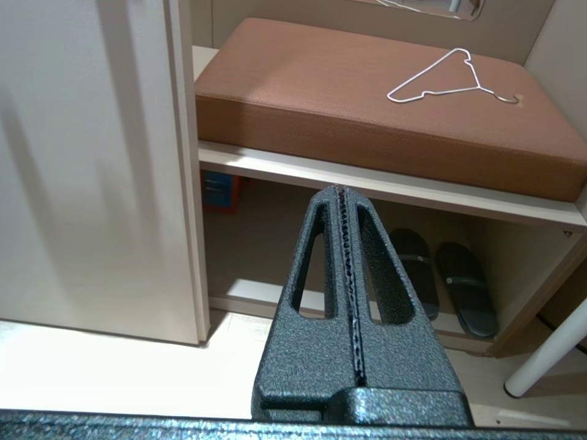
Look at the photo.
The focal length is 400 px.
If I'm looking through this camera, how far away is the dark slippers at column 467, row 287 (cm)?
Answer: About 93.1 centimeters.
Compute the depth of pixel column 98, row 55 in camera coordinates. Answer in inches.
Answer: Roughly 18.1 inches from the viewpoint.
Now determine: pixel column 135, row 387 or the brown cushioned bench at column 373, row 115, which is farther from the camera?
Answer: Pixel column 135, row 387 is farther.
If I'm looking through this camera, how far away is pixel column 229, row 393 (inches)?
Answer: Approximately 31.6 inches.
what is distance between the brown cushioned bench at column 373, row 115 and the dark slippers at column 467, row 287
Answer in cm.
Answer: I get 52.7 centimeters.
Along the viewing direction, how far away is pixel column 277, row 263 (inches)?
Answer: I'd say 39.0 inches.
